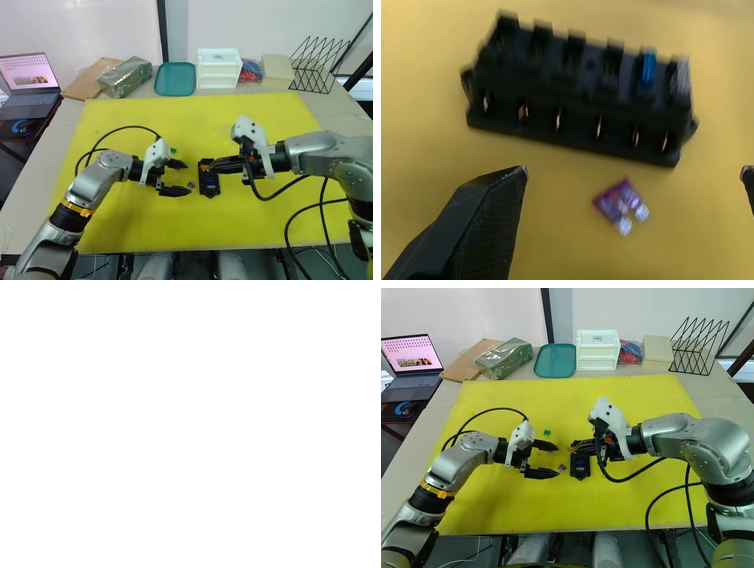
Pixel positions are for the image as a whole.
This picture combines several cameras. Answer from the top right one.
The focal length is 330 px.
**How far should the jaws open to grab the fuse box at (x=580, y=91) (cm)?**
About 5.0 cm.

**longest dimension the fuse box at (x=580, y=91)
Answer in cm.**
About 8.9 cm.

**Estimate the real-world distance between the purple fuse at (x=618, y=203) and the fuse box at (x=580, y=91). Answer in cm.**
About 4.7 cm.

